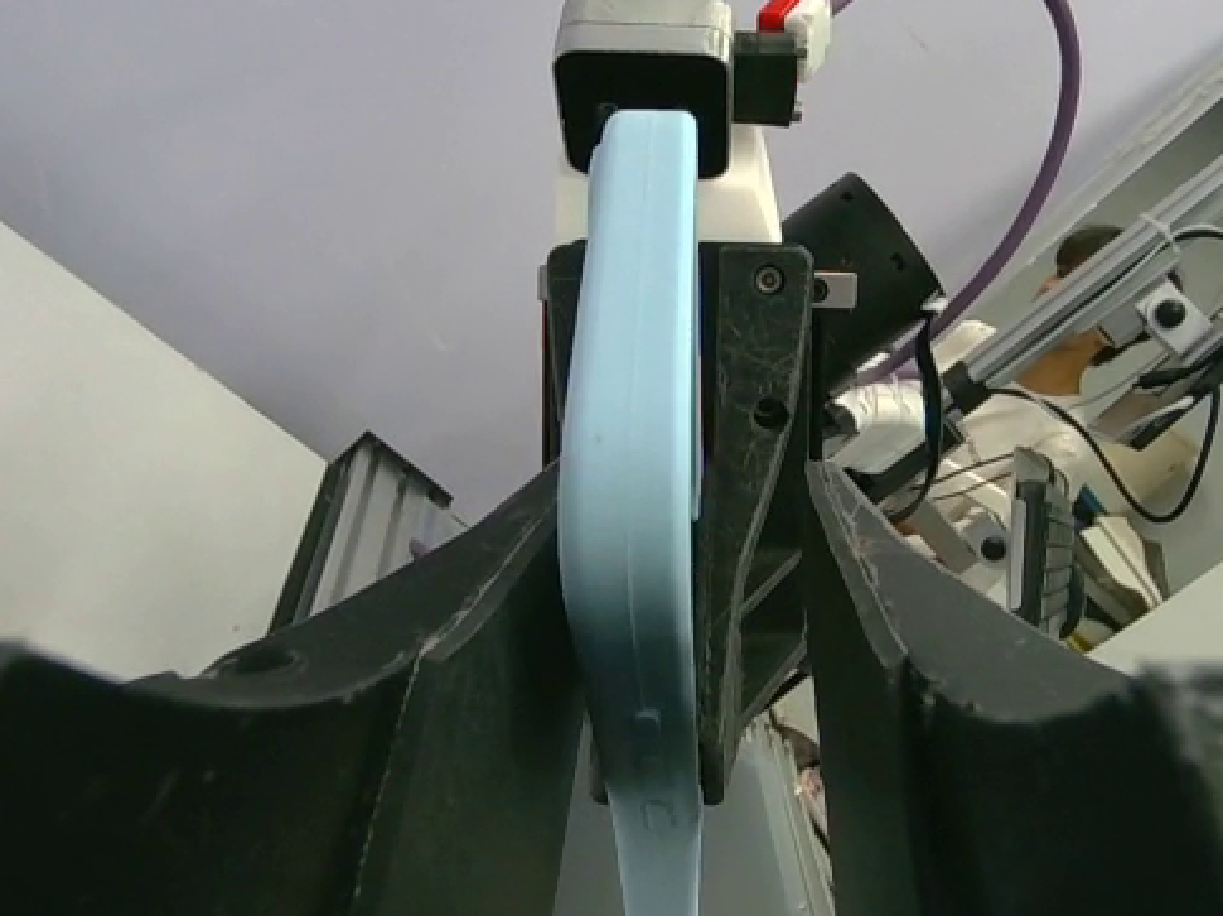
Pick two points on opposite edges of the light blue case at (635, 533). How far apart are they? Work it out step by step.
Physical span ≈ 1.3 cm
Edges: (561, 534), (692, 533)
Span in the image = √((692 − 561)² + (534 − 533)²) = 131 px
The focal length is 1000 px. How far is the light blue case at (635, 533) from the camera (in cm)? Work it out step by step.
Distance = focal length × physical span / span in the image = 1000 × 1.3 / 131 = 9.9 cm
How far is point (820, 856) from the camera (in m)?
0.979
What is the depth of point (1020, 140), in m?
0.842
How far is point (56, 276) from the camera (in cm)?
63.3
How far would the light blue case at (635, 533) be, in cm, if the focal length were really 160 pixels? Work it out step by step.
Distance = focal length × physical span / span in the image = 160 × 1.3 / 131 = 1.6 cm
